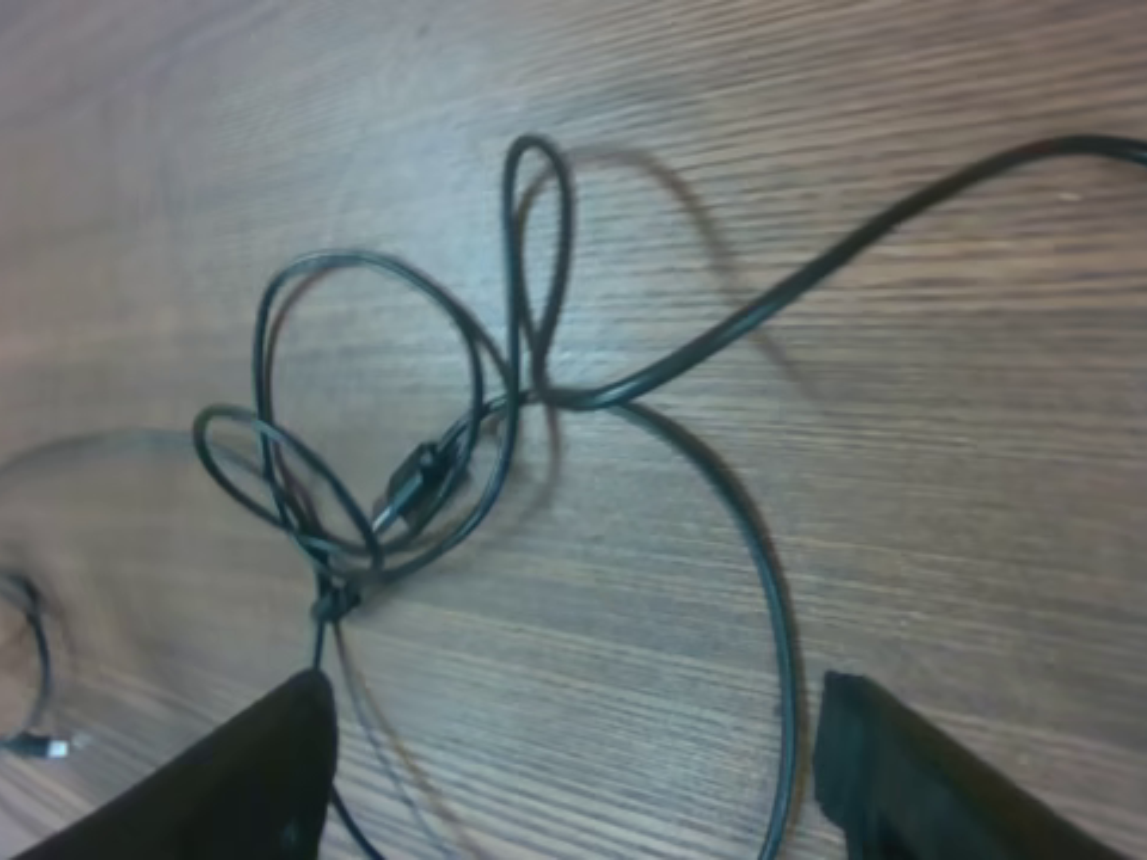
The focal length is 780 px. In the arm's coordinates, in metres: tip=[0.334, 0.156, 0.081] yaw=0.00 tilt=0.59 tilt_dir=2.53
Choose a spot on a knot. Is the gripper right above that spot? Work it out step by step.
Knot: at (335, 598)
Spot straight below the gripper: (788, 546)
Offset right in the image ≈ -0.149 m
Offset up in the image ≈ -0.038 m
Image right, in the arm's axes = (cos(yaw), sin(yaw)) = (cos(0.00), sin(0.00)) = (1.000, 0.000)
Image up, in the arm's axes = (-sin(yaw), cos(yaw)) = (0.000, 1.000)
Move = offset right × image right + offset up × image up = -0.149 × (1.000, 0.000) + (-0.038) × (0.000, 1.000) = (-0.149, -0.038) m
New position = tip + move = (0.334, 0.156) + (-0.149, -0.038) = (0.185, 0.118) m
Distance to move = √((-0.149)² + (-0.038)²) = 0.154 m
Lined up (within 0.02 m)? 0.154 ≥ 0.02, so no
